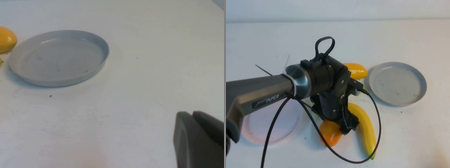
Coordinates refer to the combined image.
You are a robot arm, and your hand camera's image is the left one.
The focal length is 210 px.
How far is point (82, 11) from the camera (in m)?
0.625
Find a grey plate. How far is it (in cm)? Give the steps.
Location: (60, 59)
Edge pixels: (8, 63), (108, 54)
Size in the image = sqrt((108 - 8)**2 + (63 - 54)**2) = 100 px
True size ~ 18.9 cm
Distance from the camera = focal length * true size / size in the image = 210 * 18.9 / 100 = 39.7 cm
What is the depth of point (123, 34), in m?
0.514
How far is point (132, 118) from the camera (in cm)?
30.6
